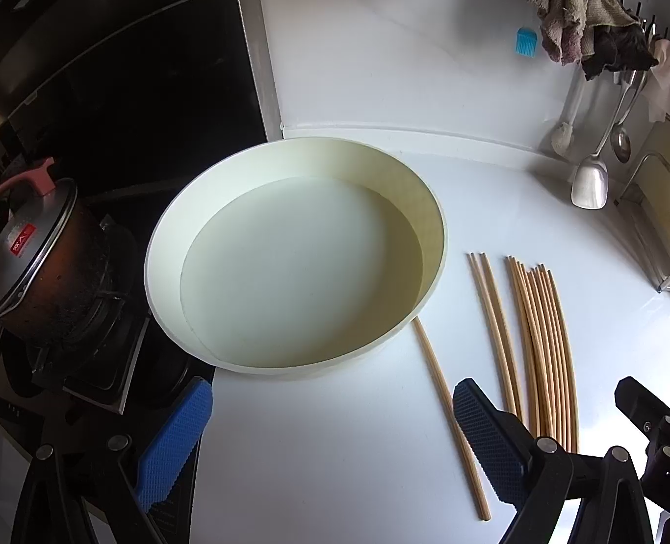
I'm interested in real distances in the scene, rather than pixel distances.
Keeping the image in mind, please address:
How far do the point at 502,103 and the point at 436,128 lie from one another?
0.121 m

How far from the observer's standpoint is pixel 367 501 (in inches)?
7.53

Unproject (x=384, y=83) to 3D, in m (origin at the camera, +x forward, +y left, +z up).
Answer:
(0.375, -0.072, 0.278)

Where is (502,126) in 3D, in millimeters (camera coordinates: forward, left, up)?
(394, -270, 243)

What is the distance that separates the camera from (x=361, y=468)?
0.683 feet

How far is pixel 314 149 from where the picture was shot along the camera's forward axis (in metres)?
0.350

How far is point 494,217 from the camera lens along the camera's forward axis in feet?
1.201

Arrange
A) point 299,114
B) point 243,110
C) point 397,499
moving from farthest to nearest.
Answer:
point 299,114 > point 243,110 > point 397,499

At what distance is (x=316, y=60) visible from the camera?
354 millimetres

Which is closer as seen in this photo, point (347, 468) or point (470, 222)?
point (347, 468)

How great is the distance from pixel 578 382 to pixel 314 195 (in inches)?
14.90

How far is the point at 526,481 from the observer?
51 mm

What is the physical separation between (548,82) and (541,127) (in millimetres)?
86

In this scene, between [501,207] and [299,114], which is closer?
[501,207]

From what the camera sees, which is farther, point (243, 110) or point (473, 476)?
point (243, 110)

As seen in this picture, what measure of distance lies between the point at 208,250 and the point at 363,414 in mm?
238

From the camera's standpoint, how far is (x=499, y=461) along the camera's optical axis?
0.064 m

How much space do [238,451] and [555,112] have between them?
0.626m

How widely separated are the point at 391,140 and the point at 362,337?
33.6cm

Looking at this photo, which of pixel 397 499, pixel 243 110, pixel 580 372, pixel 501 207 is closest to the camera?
pixel 397 499

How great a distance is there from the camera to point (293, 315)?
0.267 meters

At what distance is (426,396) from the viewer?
9.49 inches

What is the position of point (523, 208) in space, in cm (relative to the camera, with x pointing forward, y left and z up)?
(37.9, -27.9, 10.0)
